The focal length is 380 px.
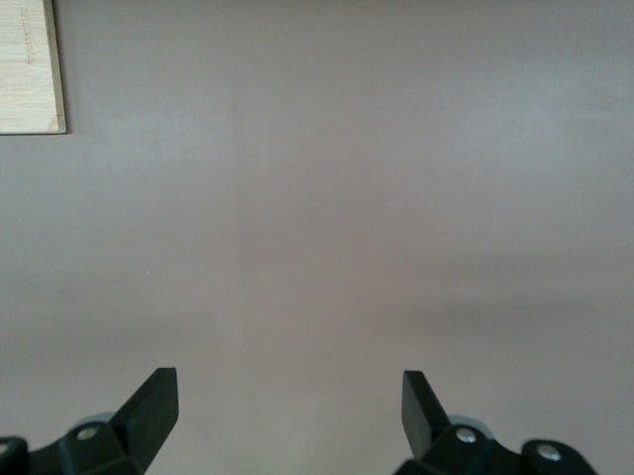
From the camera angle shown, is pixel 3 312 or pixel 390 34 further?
pixel 3 312

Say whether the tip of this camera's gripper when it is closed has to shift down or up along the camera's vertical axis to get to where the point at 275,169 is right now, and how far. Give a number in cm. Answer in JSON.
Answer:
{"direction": "up", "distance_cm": 15.7}

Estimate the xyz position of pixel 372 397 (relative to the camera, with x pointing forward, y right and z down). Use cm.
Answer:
(59.1, 8.3, 24.5)

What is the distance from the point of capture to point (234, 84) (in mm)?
521

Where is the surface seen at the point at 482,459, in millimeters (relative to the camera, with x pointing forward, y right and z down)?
(96, 41, 56)

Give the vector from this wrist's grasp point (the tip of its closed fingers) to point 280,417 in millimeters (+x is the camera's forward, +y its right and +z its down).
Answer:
(433, -50, 219)

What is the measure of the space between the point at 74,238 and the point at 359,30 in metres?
0.499

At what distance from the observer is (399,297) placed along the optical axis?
566 millimetres

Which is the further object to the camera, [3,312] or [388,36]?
[3,312]

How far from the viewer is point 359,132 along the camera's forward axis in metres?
0.530

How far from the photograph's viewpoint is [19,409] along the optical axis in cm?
59.8

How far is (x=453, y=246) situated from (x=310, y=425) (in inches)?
13.86

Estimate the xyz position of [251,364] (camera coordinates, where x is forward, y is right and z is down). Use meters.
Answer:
(0.584, -0.104, 0.192)

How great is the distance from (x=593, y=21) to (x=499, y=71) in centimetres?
13.5

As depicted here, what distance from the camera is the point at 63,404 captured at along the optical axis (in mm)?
596

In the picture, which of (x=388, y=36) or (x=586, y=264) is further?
(x=586, y=264)

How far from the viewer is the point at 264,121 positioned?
529 mm

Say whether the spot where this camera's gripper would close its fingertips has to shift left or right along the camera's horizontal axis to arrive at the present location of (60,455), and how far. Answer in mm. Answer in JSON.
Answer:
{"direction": "left", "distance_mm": 56}

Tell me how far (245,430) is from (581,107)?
685mm

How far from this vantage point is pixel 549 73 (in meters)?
0.517

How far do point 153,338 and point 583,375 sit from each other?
662 mm

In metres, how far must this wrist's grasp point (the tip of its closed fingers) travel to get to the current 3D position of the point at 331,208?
0.398

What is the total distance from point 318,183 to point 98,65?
340 millimetres

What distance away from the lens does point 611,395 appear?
1.930 feet

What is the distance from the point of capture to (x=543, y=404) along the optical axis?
1.940 ft
